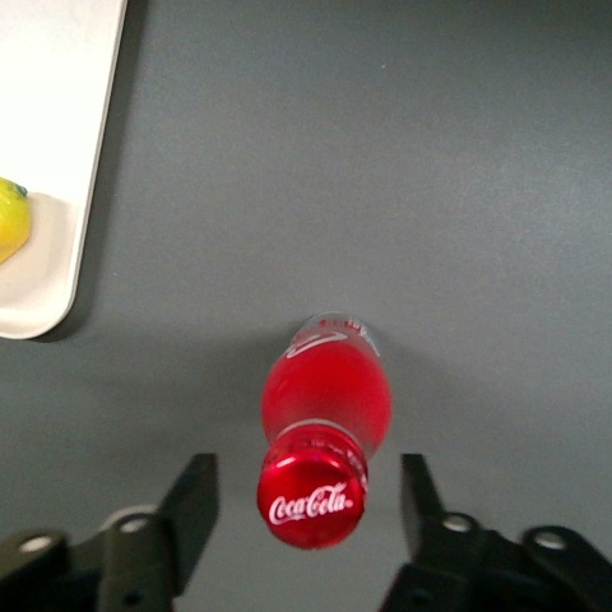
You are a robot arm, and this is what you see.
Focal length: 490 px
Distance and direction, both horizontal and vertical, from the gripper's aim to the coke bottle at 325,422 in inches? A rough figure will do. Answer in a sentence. The gripper is lined up with the coke bottle at 325,422 once it moves 0 inches to the right and 1 inch up.
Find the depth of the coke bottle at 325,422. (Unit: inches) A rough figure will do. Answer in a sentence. The estimated depth of the coke bottle at 325,422 from the camera is 5 inches.
